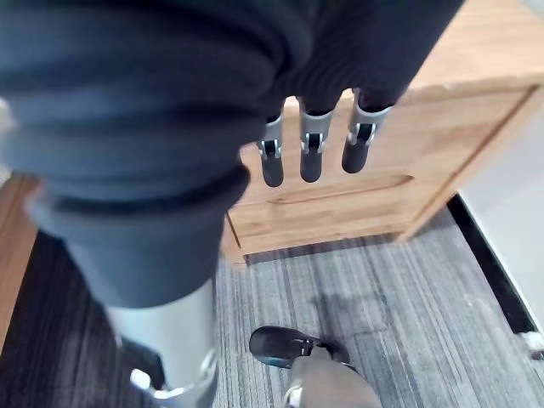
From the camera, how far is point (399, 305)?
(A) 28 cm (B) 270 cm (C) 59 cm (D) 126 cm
(C) 59 cm
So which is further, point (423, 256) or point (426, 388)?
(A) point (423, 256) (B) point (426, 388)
(A) point (423, 256)
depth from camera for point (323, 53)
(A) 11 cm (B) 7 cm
(B) 7 cm
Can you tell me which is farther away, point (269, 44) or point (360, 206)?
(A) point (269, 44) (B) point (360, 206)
(B) point (360, 206)
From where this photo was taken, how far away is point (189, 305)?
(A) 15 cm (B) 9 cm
(B) 9 cm
